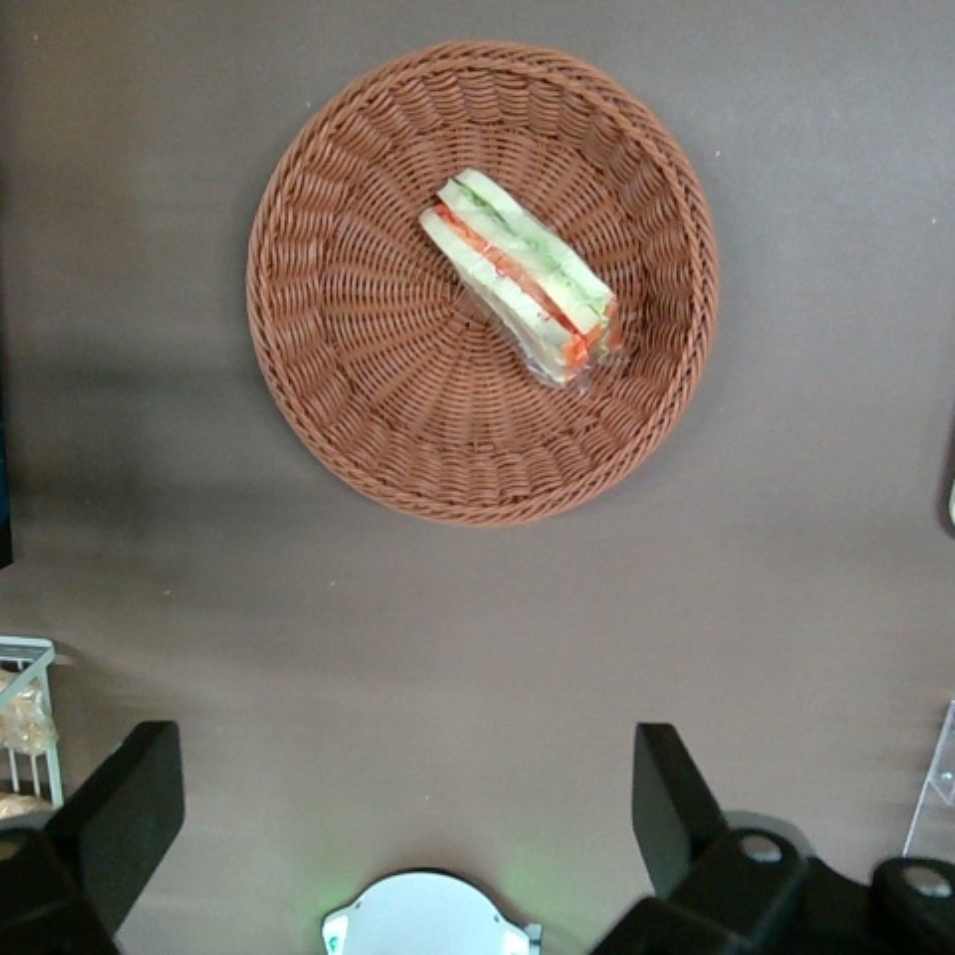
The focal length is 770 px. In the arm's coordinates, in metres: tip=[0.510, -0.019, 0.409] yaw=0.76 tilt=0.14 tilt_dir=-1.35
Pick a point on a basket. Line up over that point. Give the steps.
Basket: at (367, 319)
Going straight down, the gripper lands at: (489, 405)
Gap right in the image ≈ -0.083 m
Gap up in the image ≈ 0.061 m
Image right, in the arm's axes = (cos(yaw), sin(yaw)) = (cos(0.76), sin(0.76)) = (0.725, 0.689)
Image up, in the arm's axes = (-sin(yaw), cos(yaw)) = (-0.689, 0.725)
Move = gap right · image right + gap up · image up = -0.083 · (0.725, 0.689) + 0.061 · (-0.689, 0.725) = (-0.102, -0.013) m
Target = tip + move = (0.510, -0.019) + (-0.102, -0.013) = (0.408, -0.032) m
Length of the move = √((-0.102)² + (-0.013)²) = 0.103 m
Already lined up (within 0.02 m)? 0.103 ≥ 0.02, so no
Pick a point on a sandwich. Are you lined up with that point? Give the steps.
Sandwich: at (526, 275)
Going straight down, the gripper lands at: (489, 405)
Gap right in the image ≈ 0.025 m
Gap up in the image ≈ 0.089 m
Image right, in the arm's axes = (cos(yaw), sin(yaw)) = (cos(0.76), sin(0.76)) = (0.725, 0.689)
Image up, in the arm's axes = (-sin(yaw), cos(yaw)) = (-0.689, 0.725)
Move = gap right · image right + gap up · image up = 0.025 · (0.725, 0.689) + 0.089 · (-0.689, 0.725) = (-0.043, 0.082) m
Target = tip + move = (0.510, -0.019) + (-0.043, 0.082) = (0.467, 0.063) m
Length of the move = √((-0.043)² + 0.082²) = 0.093 m
Lined up (within 0.02 m)? 0.093 ≥ 0.02, so no
